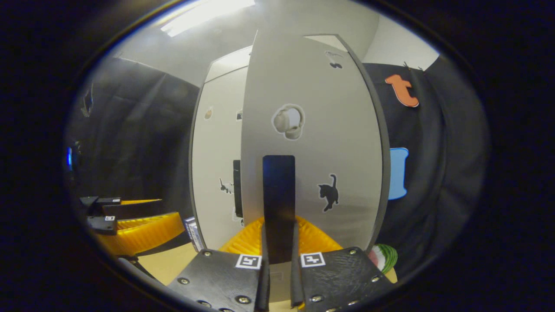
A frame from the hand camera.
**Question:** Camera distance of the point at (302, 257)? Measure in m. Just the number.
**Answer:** 0.064

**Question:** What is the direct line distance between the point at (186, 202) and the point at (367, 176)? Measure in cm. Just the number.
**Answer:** 102.3

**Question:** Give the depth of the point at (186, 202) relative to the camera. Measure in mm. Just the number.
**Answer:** 767

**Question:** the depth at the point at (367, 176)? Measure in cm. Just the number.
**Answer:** 17.1

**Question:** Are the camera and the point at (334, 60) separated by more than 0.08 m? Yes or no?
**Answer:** Yes.

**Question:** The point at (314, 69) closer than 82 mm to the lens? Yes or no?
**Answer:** No.

